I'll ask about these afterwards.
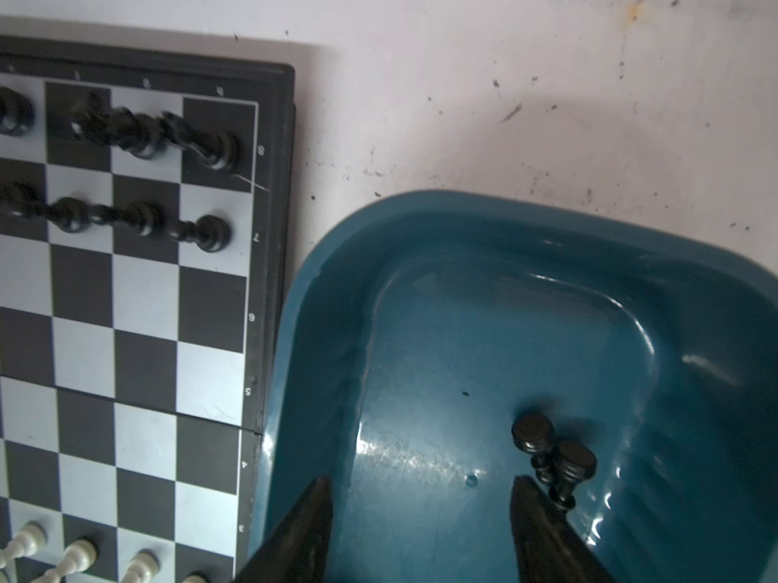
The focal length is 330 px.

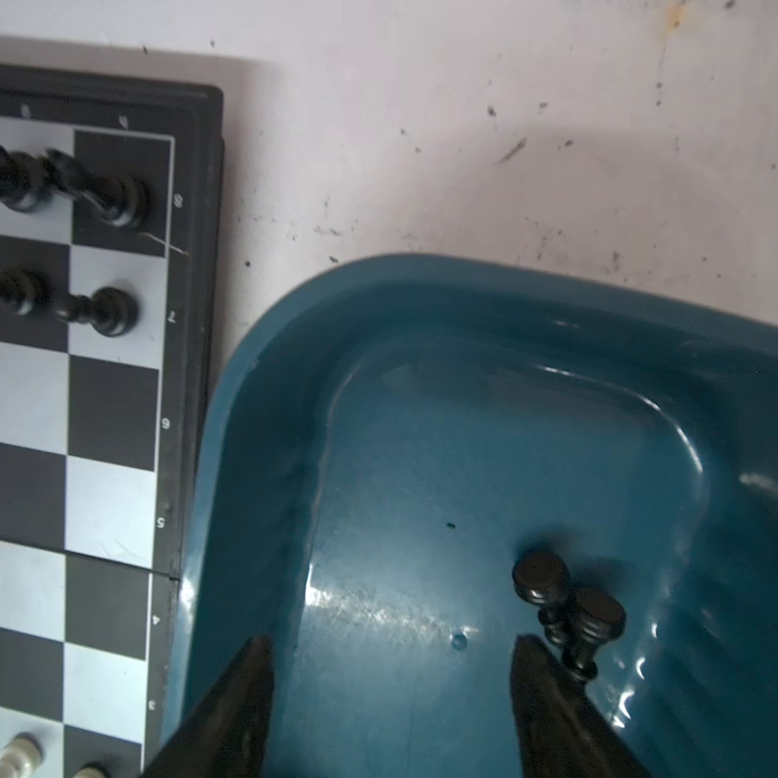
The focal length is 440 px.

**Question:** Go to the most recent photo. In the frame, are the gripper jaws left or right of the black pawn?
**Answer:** right

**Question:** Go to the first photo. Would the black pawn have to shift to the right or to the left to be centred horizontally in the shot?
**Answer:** right

